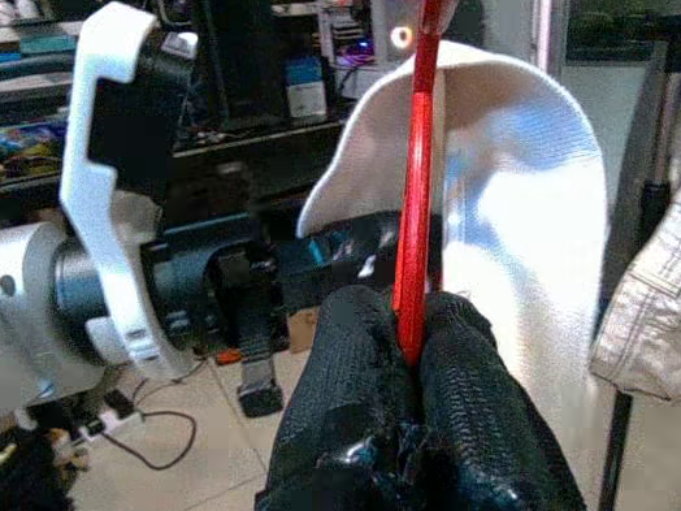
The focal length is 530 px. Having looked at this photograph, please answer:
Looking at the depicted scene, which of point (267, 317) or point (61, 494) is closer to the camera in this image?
point (267, 317)

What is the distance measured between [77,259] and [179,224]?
0.038 metres

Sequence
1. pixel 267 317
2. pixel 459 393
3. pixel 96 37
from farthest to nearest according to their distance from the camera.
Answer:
pixel 267 317 → pixel 96 37 → pixel 459 393

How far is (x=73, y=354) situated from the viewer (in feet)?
0.604

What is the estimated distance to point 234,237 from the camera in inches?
6.58

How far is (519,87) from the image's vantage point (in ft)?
0.423

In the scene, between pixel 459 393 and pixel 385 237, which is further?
pixel 385 237

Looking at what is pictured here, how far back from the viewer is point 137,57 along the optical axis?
0.130 meters

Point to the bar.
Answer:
[419,144]

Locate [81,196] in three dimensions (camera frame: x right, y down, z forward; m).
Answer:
(-0.071, -0.016, 0.145)

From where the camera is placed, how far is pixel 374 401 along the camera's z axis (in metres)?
0.063

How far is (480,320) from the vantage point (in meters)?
0.083

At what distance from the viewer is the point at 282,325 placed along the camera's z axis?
7.18 inches

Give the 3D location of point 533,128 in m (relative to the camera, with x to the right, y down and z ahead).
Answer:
(0.051, -0.033, 0.135)

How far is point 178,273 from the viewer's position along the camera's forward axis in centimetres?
16.4

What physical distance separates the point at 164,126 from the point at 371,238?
71 mm

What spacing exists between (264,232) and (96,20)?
7.5 centimetres

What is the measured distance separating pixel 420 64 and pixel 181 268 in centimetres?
10.7
